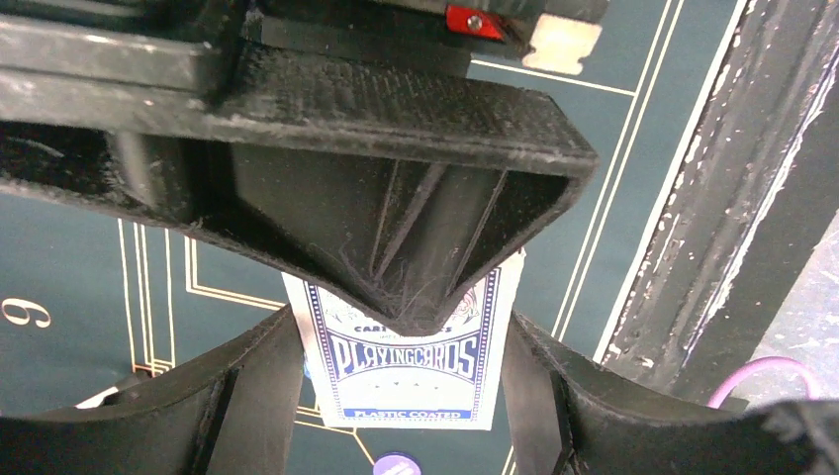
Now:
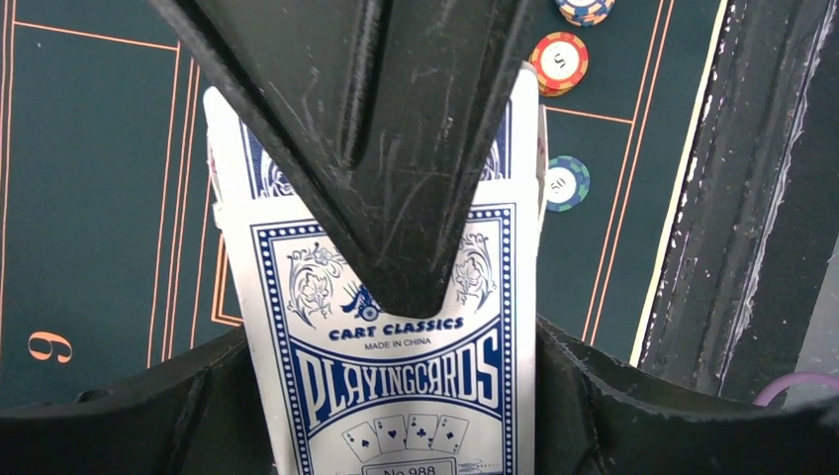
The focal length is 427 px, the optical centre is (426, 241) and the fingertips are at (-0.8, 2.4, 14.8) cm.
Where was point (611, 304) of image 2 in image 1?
[592, 281]
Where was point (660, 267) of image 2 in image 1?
[644, 248]
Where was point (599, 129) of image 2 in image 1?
[598, 99]
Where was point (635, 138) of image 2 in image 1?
[637, 110]
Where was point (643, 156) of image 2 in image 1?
[643, 132]
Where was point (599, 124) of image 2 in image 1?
[600, 94]
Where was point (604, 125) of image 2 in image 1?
[605, 95]
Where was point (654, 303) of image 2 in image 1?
[634, 282]
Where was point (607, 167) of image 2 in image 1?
[603, 142]
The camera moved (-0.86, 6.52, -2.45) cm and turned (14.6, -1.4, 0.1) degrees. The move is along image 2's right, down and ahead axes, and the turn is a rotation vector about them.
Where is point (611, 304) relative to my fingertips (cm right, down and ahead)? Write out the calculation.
Match in image 1: (592, 281)
Lens distortion: small
Without the rotation = (592, 281) rotated by (-14.6, 1.4, -0.1) degrees = (615, 397)
Disparity in y = 397 - 304 = 93 px
Pixels from centre = 397 - 241 = 156 px
Depth = (focal length * move down - pixels from centre * move ahead) / disparity = (427 * 6.52 - 156 * (-2.45)) / 93 = (2784.04 - (-382.2)) / 93 = 3166.24 / 93 = 34.0 cm
Right of the camera ~ 14.9 cm
Down from the camera ~ 5.1 cm
Offset = (right, down, depth) - fingertips = (14.9, 5.1, 34.0) - (-0.8, 2.4, 14.8) = (15.7, 2.7, 19.2) cm
Between the fingers? no
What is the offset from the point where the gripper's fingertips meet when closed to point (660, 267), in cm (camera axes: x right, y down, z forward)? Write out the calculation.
Match in image 1: (644, 248)
Lens distortion: small
Without the rotation = (644, 248) rotated by (-14.6, 1.4, -0.1) degrees = (666, 360)
Disparity in y = 360 - 267 = 93 px
Pixels from centre = 360 - 241 = 119 px
Depth = (focal length * move down - pixels from centre * move ahead) / disparity = (427 * 6.52 - 119 * (-2.45)) / 93 = (2784.04 - (-291.55)) / 93 = 3075.59 / 93 = 33.1 cm
Right of the camera ~ 18.4 cm
Down from the camera ~ 2.1 cm
Offset = (right, down, depth) - fingertips = (18.4, 2.1, 33.1) - (-0.8, 2.4, 14.8) = (19.2, -0.3, 18.3) cm
Between the fingers? no
